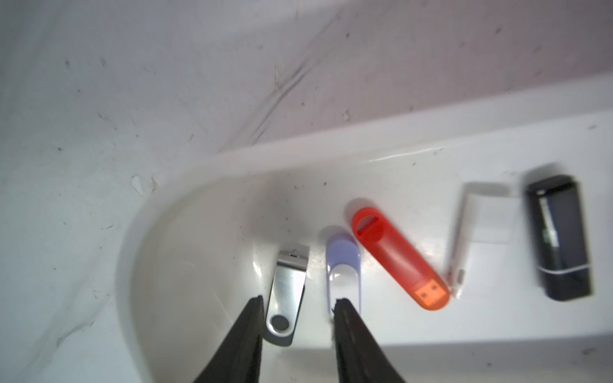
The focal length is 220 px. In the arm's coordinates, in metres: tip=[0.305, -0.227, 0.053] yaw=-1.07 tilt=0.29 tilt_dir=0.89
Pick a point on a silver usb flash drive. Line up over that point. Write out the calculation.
Silver usb flash drive: at (287, 292)
Spot straight below the gripper: (308, 273)
Offset right in the image ≈ -0.012 m
Offset up in the image ≈ -0.011 m
Image right, in the arm's axes = (cos(yaw), sin(yaw)) = (cos(-1.07), sin(-1.07)) = (0.480, -0.877)
Image up, in the arm's axes = (-sin(yaw), cos(yaw)) = (0.877, 0.480)
Move = offset right · image right + offset up · image up = -0.012 · (0.480, -0.877) + (-0.011) · (0.877, 0.480) = (-0.015, 0.005) m
Goal = tip + move = (0.305, -0.227) + (-0.015, 0.005) = (0.290, -0.222) m
Length of the move = √((-0.015)² + 0.005²) = 0.016 m
Lined up before moving (within 0.02 m)? 0.016 < 0.02, so yes
